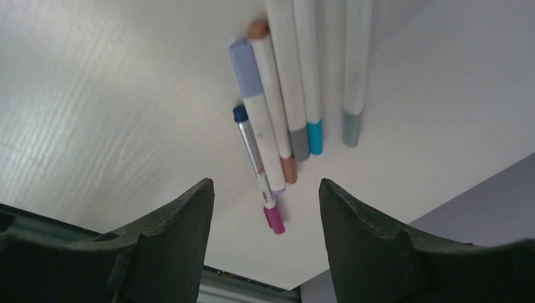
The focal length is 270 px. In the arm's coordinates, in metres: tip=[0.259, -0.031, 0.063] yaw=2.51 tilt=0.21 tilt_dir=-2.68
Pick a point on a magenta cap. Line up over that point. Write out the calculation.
Magenta cap: at (272, 213)
Spot straight below the gripper: (260, 134)
Offset right in the image ~ 0.009 m
Offset up in the image ~ -0.090 m
Image right, in the arm's axes = (cos(yaw), sin(yaw)) = (cos(2.51), sin(2.51)) = (-0.807, 0.590)
Image up, in the arm's axes = (-sin(yaw), cos(yaw)) = (-0.590, -0.807)
Move = offset right * image right + offset up * image up = 0.009 * (-0.807, 0.590) + (-0.090) * (-0.590, -0.807) = (0.046, 0.078) m
Target = tip + move = (0.259, -0.031) + (0.046, 0.078) = (0.305, 0.047) m
Length of the move = sqrt(0.046**2 + 0.078**2) = 0.091 m
Lined up to begin with (within 0.02 m)? 0.091 >= 0.02, so no
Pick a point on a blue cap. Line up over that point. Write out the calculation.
Blue cap: at (242, 53)
Spot straight below the gripper: (260, 134)
Offset right in the image ~ -0.009 m
Offset up in the image ~ 0.054 m
Image right, in the arm's axes = (cos(yaw), sin(yaw)) = (cos(2.51), sin(2.51)) = (-0.807, 0.590)
Image up, in the arm's axes = (-sin(yaw), cos(yaw)) = (-0.590, -0.807)
Move = offset right * image right + offset up * image up = -0.009 * (-0.807, 0.590) + 0.054 * (-0.590, -0.807) = (-0.025, -0.049) m
Target = tip + move = (0.259, -0.031) + (-0.025, -0.049) = (0.234, -0.080) m
Length of the move = sqrt((-0.025)**2 + (-0.049)**2) = 0.055 m
Lined up to begin with (within 0.02 m)? 0.055 >= 0.02, so no
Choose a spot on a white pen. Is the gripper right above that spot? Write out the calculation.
White pen: at (355, 15)
Spot straight below the gripper: (260, 134)
Offset right in the image ~ 0.052 m
Offset up in the image ~ 0.071 m
Image right, in the arm's axes = (cos(yaw), sin(yaw)) = (cos(2.51), sin(2.51)) = (-0.807, 0.590)
Image up, in the arm's axes = (-sin(yaw), cos(yaw)) = (-0.590, -0.807)
Move = offset right * image right + offset up * image up = 0.052 * (-0.807, 0.590) + 0.071 * (-0.590, -0.807) = (-0.084, -0.027) m
Target = tip + move = (0.259, -0.031) + (-0.084, -0.027) = (0.175, -0.058) m
Length of the move = sqrt((-0.084)**2 + (-0.027)**2) = 0.088 m
Lined up (within 0.02 m)? 0.088 >= 0.02, so no
